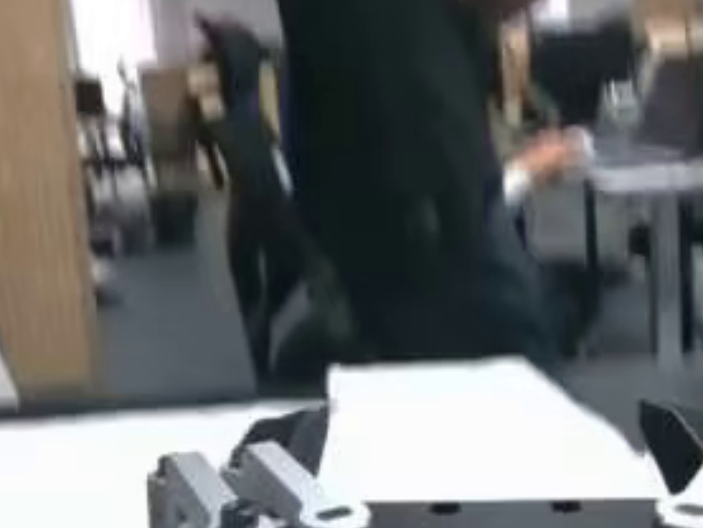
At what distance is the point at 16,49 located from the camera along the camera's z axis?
173.1 cm

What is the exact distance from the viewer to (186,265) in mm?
2827

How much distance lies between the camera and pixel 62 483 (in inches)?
17.36

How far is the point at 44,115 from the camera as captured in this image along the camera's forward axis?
1776 mm
